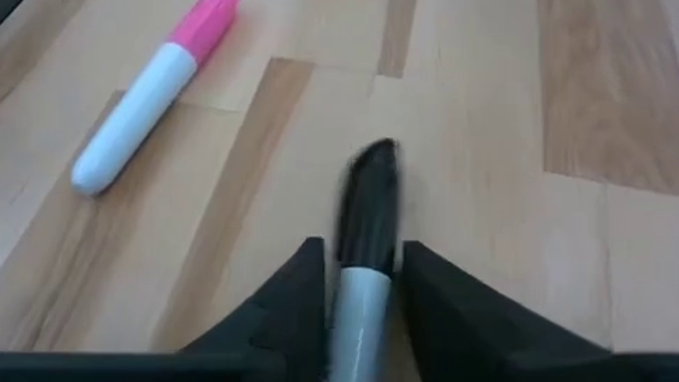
[INFO] the spot at pixel column 89, row 297 camera distance: 8.0 centimeters
[INFO] Euclidean distance the spot at pixel column 484, row 266 to the spot at pixel column 404, row 122: 3.8 centimeters
[INFO] estimated depth of the spot at pixel column 484, row 266: 9.3 centimeters
[INFO] the spot at pixel column 229, row 302 vs the spot at pixel column 404, row 122 nearer: the spot at pixel column 229, row 302
